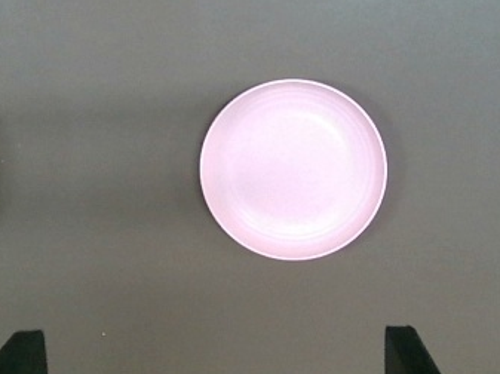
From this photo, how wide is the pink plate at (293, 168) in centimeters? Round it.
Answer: 20
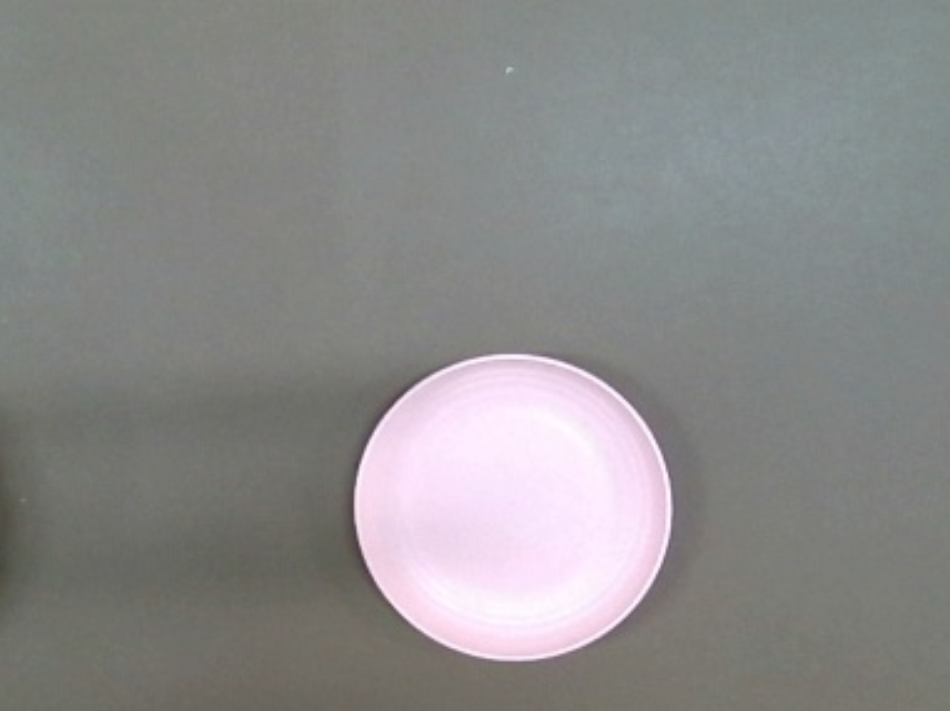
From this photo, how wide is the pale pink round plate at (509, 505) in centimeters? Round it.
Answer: 20
